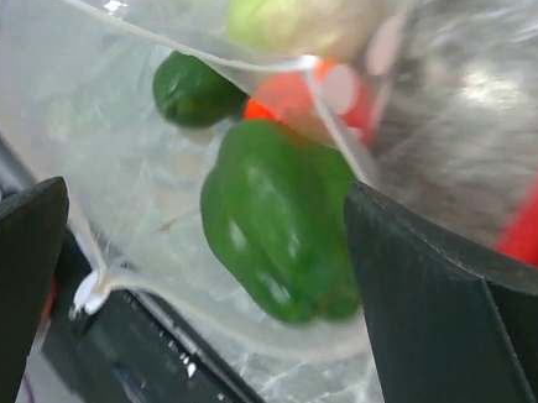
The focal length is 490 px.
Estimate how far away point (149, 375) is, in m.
0.425
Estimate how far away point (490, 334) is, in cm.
6.8
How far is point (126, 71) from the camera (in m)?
0.486
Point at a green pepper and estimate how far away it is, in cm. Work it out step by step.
Pixel: (273, 190)
Edges: (274, 123), (282, 322)
Apparent span = sqrt((282 - 274)^2 + (322 - 123)^2) = 199 px
Real span ≈ 8.9 cm
Depth = focal length * real span / apparent span = 490 * 8.9 / 199 = 21.9 cm
